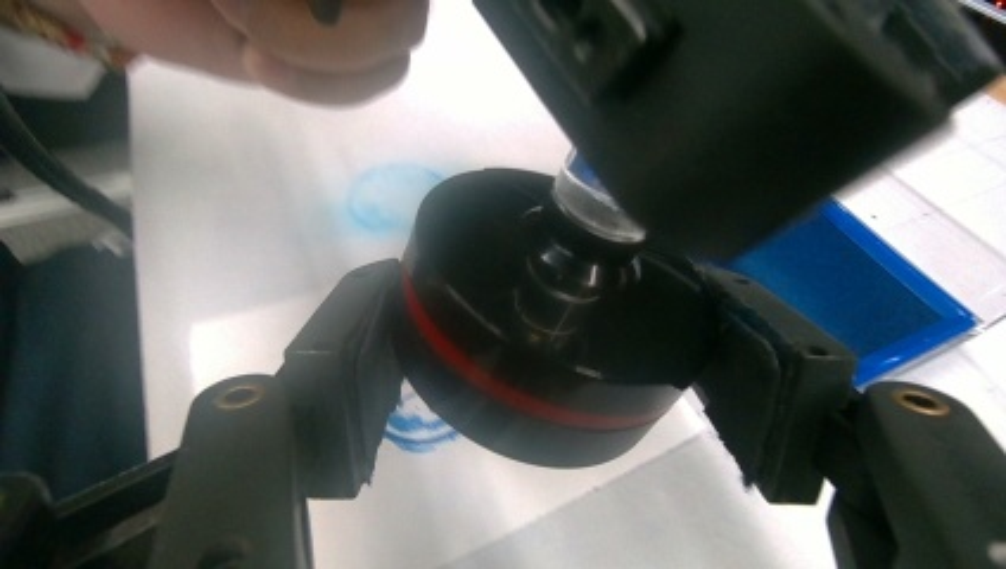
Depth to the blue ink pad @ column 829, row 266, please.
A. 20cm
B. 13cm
A
